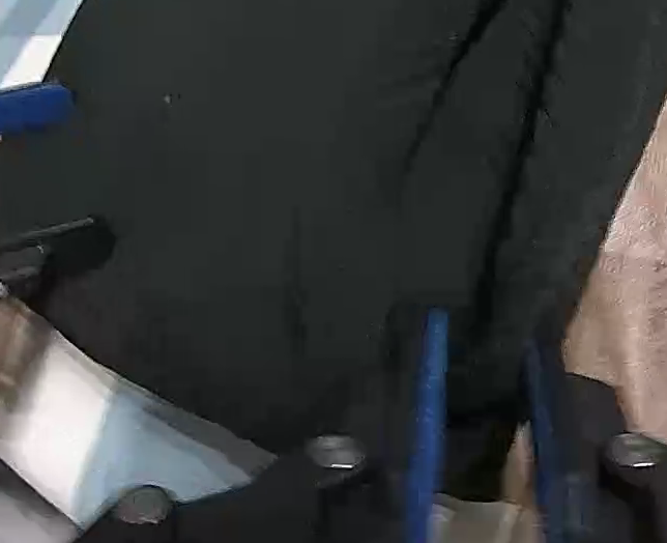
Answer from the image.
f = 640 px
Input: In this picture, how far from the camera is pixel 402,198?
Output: 0.161 meters
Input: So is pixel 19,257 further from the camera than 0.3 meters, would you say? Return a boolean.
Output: false
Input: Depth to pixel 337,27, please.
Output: 0.190 meters
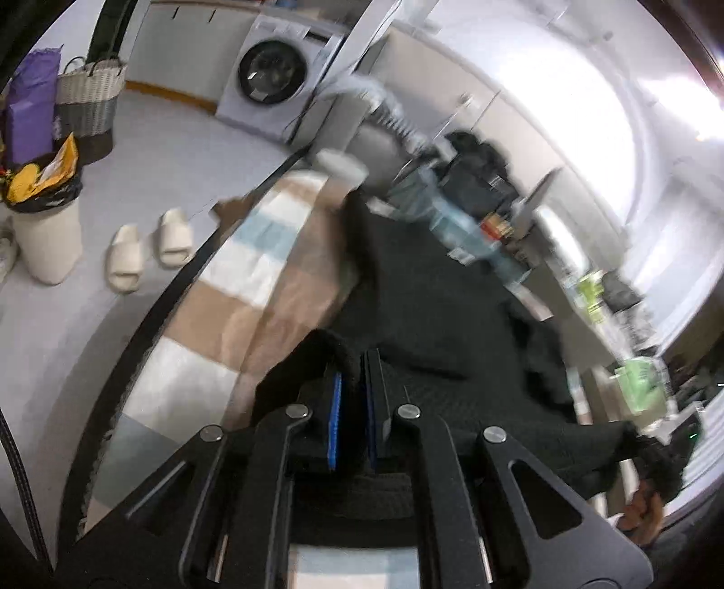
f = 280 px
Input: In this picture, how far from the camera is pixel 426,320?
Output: 0.359 meters
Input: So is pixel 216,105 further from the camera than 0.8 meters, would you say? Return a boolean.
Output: true
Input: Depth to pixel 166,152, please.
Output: 1.230 meters
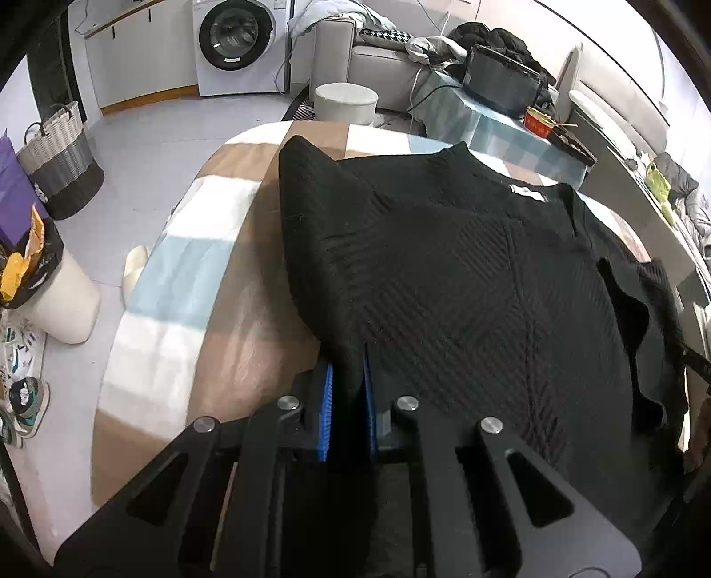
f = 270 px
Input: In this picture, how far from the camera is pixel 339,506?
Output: 0.091 meters
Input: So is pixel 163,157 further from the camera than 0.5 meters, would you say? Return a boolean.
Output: true
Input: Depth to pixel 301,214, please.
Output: 0.161 meters
